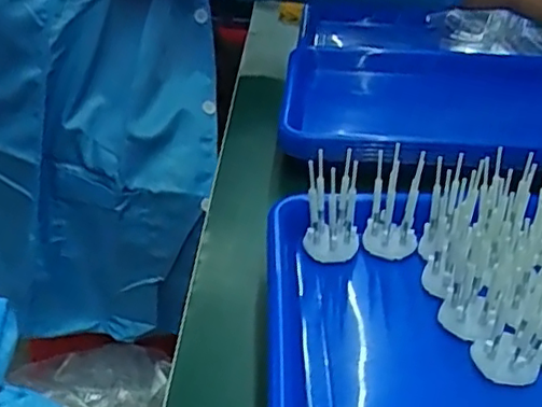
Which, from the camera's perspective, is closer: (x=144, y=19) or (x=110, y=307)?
(x=144, y=19)

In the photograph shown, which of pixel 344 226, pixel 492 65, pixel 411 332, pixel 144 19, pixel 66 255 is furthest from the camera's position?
pixel 66 255

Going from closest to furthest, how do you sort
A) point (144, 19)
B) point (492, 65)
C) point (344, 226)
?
point (344, 226), point (492, 65), point (144, 19)

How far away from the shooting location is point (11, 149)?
1.039 m

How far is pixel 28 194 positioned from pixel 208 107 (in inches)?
12.27

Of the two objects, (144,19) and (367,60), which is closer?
(367,60)

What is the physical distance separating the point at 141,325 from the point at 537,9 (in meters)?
0.776

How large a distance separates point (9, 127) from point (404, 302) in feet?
2.549

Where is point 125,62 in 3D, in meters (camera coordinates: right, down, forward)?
(-0.207, -0.199, 1.002)

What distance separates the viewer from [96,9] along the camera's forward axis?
966mm

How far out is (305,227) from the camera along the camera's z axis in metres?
0.486

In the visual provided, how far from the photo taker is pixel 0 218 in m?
1.117

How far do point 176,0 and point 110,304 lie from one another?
0.499 m

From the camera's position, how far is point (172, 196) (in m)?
1.016

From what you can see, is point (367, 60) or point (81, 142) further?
point (81, 142)

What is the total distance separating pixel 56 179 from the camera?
1035 millimetres

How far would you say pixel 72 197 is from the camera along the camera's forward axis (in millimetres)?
1039

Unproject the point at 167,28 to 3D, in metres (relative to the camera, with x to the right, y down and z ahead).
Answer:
(-0.144, -0.244, 0.983)

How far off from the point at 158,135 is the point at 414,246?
0.611 meters

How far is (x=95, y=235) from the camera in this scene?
106.8 cm

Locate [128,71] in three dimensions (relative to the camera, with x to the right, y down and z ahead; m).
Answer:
(-0.204, -0.188, 1.006)

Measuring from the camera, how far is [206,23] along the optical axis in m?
1.062

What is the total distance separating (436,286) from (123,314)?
80.3 cm
